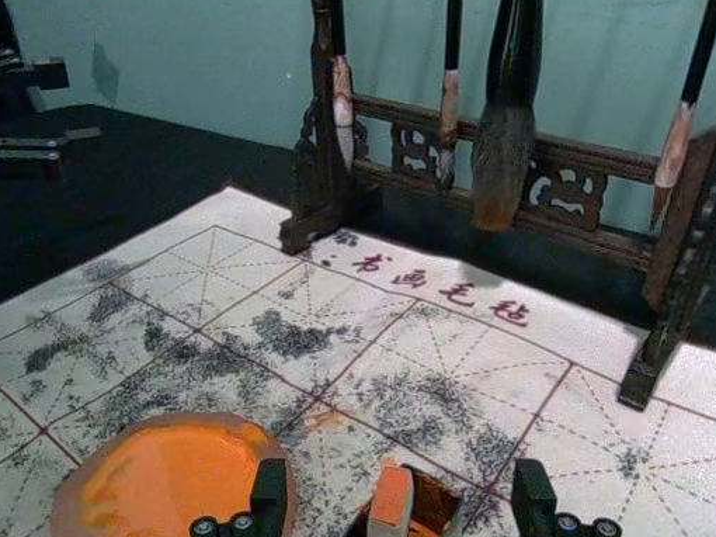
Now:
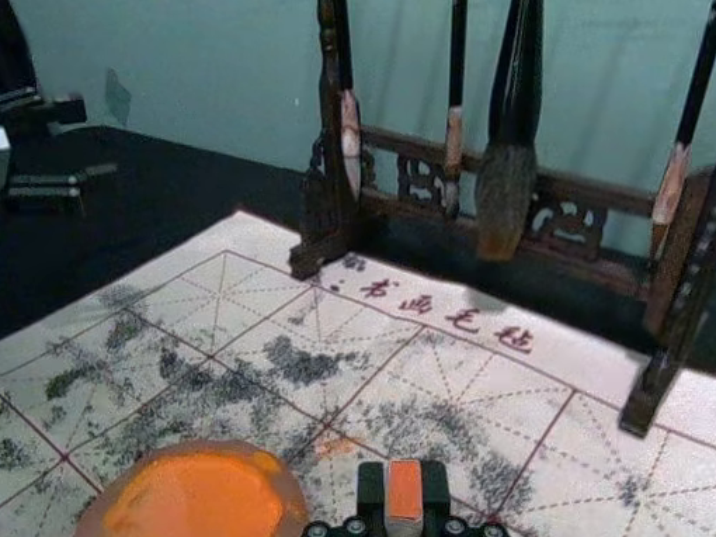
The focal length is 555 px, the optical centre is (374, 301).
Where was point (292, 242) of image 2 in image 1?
[282, 217]
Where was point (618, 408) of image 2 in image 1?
[616, 381]
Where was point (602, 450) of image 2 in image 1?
[601, 423]
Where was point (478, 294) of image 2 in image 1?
[472, 268]
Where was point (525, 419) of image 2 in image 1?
[521, 392]
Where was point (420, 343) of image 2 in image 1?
[414, 317]
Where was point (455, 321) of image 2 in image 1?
[449, 295]
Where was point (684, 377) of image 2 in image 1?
[684, 351]
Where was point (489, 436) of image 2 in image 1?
[484, 409]
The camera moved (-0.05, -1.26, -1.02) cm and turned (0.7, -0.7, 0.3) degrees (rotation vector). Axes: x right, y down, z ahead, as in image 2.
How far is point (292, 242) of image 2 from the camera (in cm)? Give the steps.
Same point in image 1: (282, 217)
Lens distortion: small
Without the rotation = (282, 217) rotated by (-0.7, 0.7, -0.3) degrees = (289, 225)
Parallax in y = 225 - 242 = -17 px
Pixels from centre = 225 - 301 = -76 px
Depth = (focal length * move down - pixels from centre * move ahead) / parallax = (555 * (-1.26) - (-76) * (-1.02)) / (-17) = (-699.3 - 77.52) / (-17) = -776.82 / (-17) = 45.7 cm
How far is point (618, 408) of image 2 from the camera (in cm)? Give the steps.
Same point in image 1: (616, 381)
Lens distortion: small
Without the rotation = (616, 381) rotated by (-0.7, 0.7, -0.3) degrees = (625, 387)
Parallax in y = 387 - 408 = -21 px
Pixels from centre = 387 - 301 = 86 px
Depth = (focal length * move down - pixels from centre * move ahead) / parallax = (555 * (-1.26) - 86 * (-1.02)) / (-21) = (-699.3 - (-87.72)) / (-21) = -611.58 / (-21) = 29.1 cm
